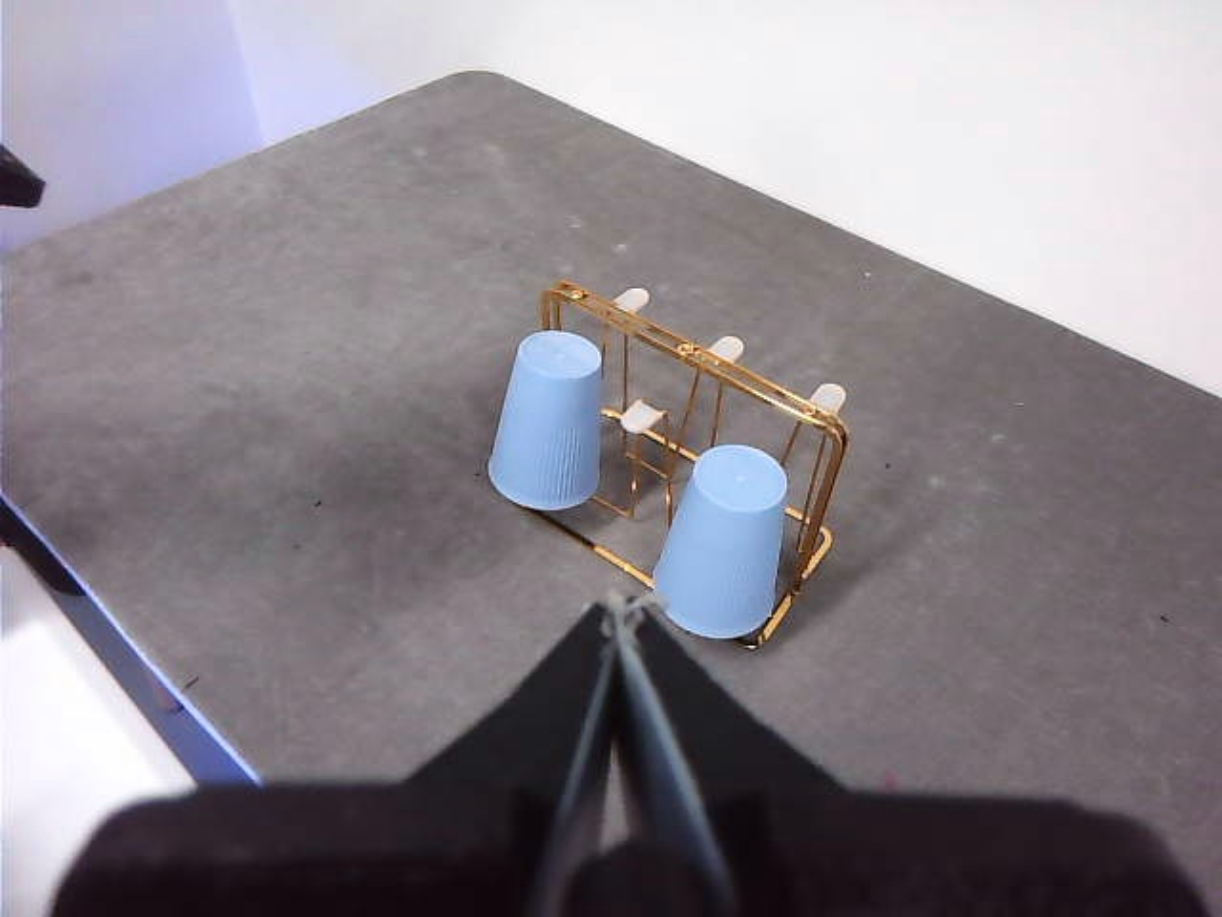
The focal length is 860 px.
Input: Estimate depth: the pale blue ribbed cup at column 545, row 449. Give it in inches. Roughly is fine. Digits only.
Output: 22
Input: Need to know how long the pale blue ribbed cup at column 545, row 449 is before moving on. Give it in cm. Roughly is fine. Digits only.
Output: 12
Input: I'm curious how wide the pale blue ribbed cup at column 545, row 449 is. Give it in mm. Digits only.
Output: 64
